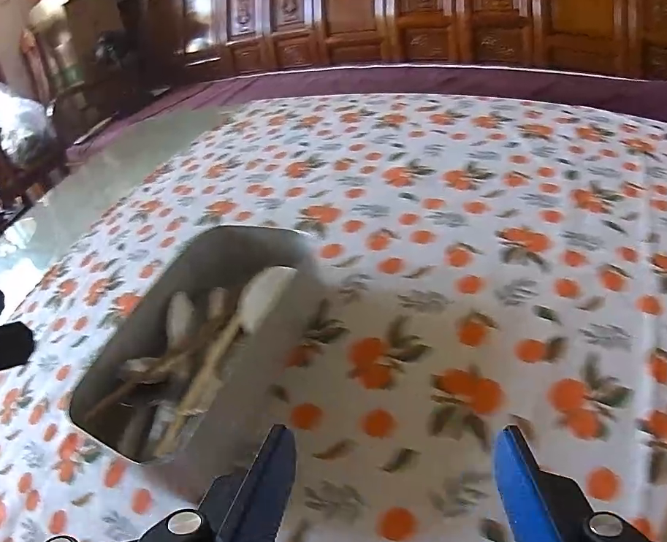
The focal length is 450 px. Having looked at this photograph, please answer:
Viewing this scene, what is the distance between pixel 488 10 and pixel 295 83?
0.612 metres

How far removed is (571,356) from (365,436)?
0.147 meters

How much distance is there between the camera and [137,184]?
2.249 feet

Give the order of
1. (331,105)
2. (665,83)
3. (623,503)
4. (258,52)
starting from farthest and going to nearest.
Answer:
(258,52) > (665,83) > (331,105) > (623,503)

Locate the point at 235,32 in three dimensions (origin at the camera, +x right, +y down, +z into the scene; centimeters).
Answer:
(-40.6, -93.7, 156.4)

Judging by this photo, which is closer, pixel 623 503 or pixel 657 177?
pixel 623 503

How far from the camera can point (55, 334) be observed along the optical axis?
0.432 m

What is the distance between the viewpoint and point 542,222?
381 millimetres

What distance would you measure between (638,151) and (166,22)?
1960 millimetres

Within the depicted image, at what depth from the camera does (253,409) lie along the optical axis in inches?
11.19

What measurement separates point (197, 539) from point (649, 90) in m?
1.239

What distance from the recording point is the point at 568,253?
1.125 ft

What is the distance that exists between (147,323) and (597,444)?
335 mm

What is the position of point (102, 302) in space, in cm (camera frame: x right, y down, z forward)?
(-25.6, 2.8, 44.9)

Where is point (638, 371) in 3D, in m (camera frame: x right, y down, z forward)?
(0.201, 0.062, 0.243)

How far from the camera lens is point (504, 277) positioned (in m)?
0.337

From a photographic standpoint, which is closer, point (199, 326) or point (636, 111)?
point (199, 326)

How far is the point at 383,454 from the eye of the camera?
250 mm

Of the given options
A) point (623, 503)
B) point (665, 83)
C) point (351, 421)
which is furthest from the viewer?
point (665, 83)

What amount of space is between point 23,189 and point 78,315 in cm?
153.1

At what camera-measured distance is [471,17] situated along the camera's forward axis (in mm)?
1121

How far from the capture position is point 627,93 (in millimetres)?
862
